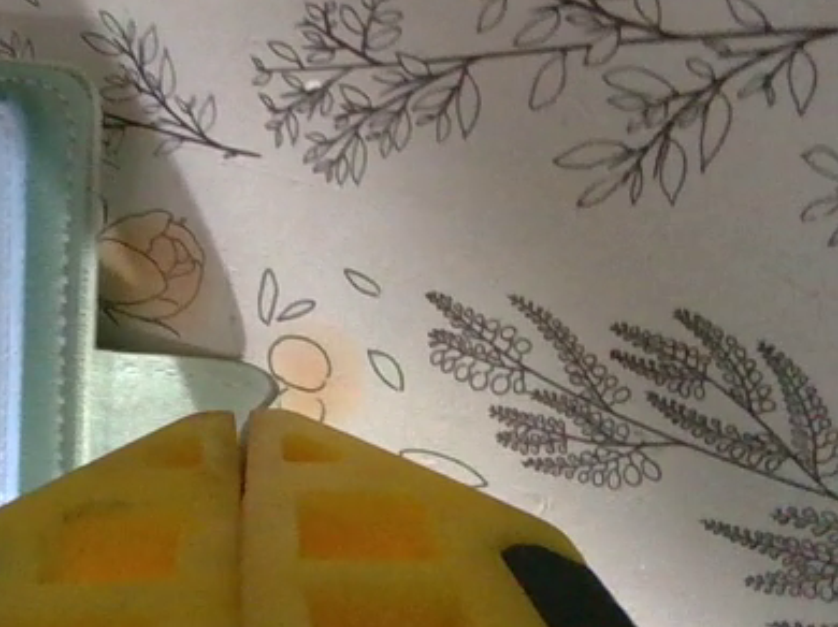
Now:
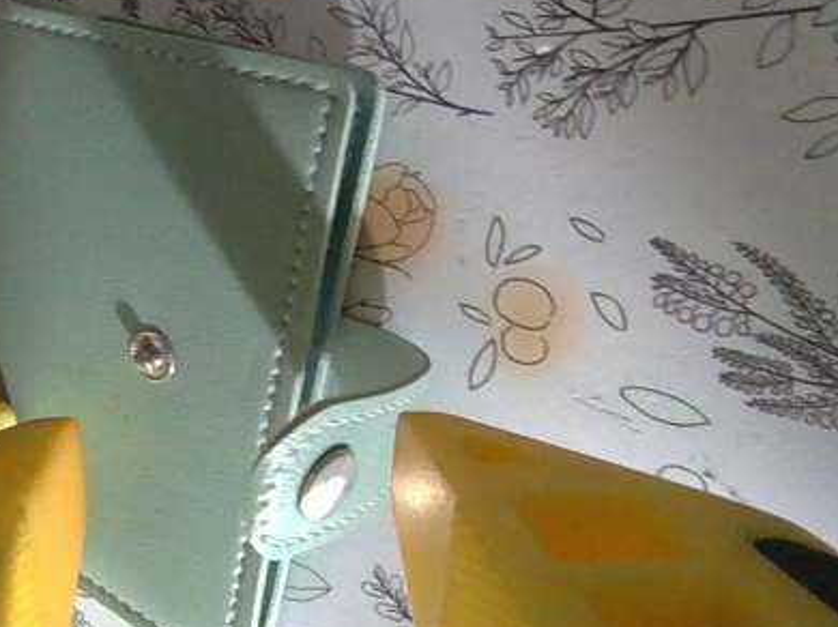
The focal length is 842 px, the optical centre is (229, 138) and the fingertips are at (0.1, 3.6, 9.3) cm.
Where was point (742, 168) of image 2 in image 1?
[515, 216]
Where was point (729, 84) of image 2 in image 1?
[502, 126]
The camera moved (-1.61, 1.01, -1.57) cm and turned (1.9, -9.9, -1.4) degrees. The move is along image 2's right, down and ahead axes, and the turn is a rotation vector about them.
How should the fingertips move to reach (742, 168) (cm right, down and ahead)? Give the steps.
Same point in image 1: (515, 216)
Lens distortion: small
Corrected for the turn = (515, 216) rotated by (-1.9, 9.9, 1.4) degrees = (688, 261)
Disparity in y = 261 - 168 = 93 px
Pixels from centre = 261 - 138 = 123 px
Depth = (focal length × move down - pixels from centre × move ahead) / disparity = (842 × 1.01 - 123 × (-1.57)) / 93 = (850.42 - (-193.11)) / 93 = 1043.53 / 93 = 11.2 cm
Right of the camera = (x - centre x) × depth / focal length = (742 - 229) × 11.2 / 842 = 6.8 cm
Down from the camera = (y - centre y) × depth / focal length = (168 - 138) × 11.2 / 842 = 0.4 cm
Offset = (right, down, depth) - fingertips = (6.8, 0.4, 11.2) - (0.1, 3.6, 9.3) = (6.7, -3.2, 1.9) cm
Would closing now pinch that exact spot? no
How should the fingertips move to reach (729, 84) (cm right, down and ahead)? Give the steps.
Same point in image 1: (502, 126)
Lens distortion: small
Corrected for the turn = (502, 126) rotated by (-1.9, 9.9, 1.4) degrees = (674, 163)
Disparity in y = 163 - 84 = 79 px
Pixels from centre = 163 - 138 = 25 px
Depth = (focal length × move down - pixels from centre × move ahead) / disparity = (842 × 1.01 - 25 × (-1.57)) / 79 = (850.42 - (-39.25)) / 79 = 889.67 / 79 = 11.3 cm
Right of the camera = (x - centre x) × depth / focal length = (729 - 229) × 11.3 / 842 = 6.7 cm
Down from the camera = (y - centre y) × depth / focal length = (84 - 138) × 11.3 / 842 = -0.7 cm
Offset = (right, down, depth) - fingertips = (6.7, -0.7, 11.3) - (0.1, 3.6, 9.3) = (6.6, -4.3, 2.0) cm
Would closing now pinch that exact spot? no
